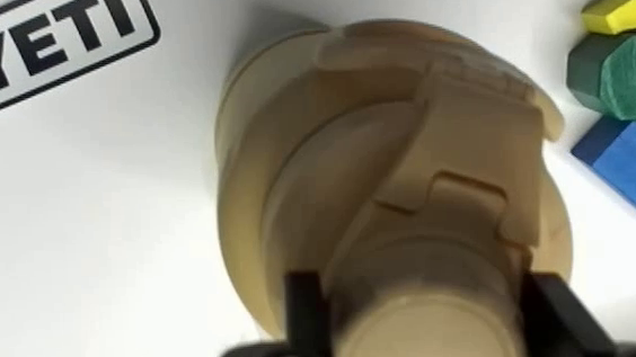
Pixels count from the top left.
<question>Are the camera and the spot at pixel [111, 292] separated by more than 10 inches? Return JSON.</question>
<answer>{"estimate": true}</answer>
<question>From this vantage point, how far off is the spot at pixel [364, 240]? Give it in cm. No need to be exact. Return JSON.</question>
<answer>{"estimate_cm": 17}</answer>
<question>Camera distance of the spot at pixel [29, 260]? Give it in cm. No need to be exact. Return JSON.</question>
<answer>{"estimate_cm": 42}</answer>
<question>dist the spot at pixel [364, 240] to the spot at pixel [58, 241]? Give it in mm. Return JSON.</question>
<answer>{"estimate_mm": 289}</answer>
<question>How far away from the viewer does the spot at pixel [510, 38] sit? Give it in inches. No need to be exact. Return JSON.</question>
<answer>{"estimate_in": 16}</answer>
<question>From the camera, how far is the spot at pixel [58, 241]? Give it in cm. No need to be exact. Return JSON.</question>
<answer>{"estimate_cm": 42}</answer>
